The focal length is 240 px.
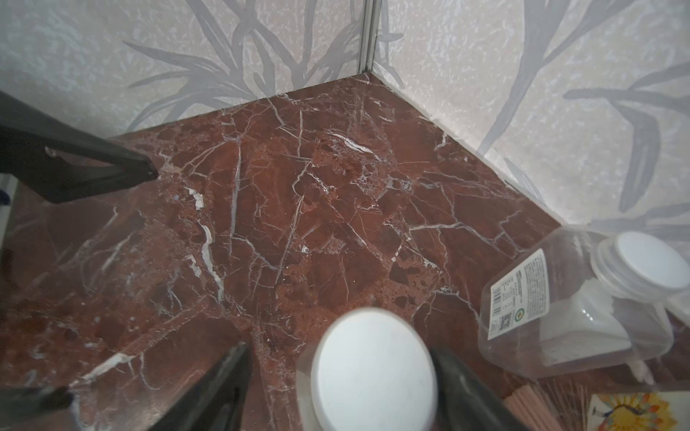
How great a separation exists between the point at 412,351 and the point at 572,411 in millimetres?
298

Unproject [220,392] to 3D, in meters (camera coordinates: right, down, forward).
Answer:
(-0.035, 0.049, 0.073)

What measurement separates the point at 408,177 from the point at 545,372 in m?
0.285

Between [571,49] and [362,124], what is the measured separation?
0.317m

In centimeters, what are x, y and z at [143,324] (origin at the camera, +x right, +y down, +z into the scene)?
(-21.6, 11.1, 27.1)

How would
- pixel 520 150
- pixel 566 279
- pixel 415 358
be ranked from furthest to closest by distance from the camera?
pixel 520 150 > pixel 566 279 > pixel 415 358

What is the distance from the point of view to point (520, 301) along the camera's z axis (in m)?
0.224

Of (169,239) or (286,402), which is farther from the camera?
(169,239)

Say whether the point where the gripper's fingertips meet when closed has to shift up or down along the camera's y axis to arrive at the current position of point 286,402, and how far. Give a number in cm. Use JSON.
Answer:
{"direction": "down", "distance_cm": 11.7}

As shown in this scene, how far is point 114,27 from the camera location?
1.343ft

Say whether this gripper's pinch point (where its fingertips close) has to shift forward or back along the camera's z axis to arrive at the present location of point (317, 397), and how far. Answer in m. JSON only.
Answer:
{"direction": "back", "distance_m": 0.026}

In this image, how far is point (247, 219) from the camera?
354 mm

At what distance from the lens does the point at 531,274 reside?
0.223m

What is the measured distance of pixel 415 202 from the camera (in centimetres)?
38.5

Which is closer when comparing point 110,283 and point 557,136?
point 110,283

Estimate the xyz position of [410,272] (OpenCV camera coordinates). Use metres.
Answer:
(0.095, 0.067, 0.317)

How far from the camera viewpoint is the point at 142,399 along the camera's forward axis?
0.233m

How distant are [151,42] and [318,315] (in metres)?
0.540

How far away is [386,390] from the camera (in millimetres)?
71

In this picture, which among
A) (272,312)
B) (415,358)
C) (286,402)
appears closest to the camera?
(415,358)

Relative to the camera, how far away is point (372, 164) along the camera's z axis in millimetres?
432

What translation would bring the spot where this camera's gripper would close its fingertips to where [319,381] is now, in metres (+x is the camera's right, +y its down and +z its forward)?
(-0.006, -0.006, -0.024)

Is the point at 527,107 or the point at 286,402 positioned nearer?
the point at 286,402

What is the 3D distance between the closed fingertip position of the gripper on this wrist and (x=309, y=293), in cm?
20.7

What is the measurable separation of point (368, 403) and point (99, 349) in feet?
1.083

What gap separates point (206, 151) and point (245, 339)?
0.319m

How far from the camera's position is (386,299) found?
0.296 m
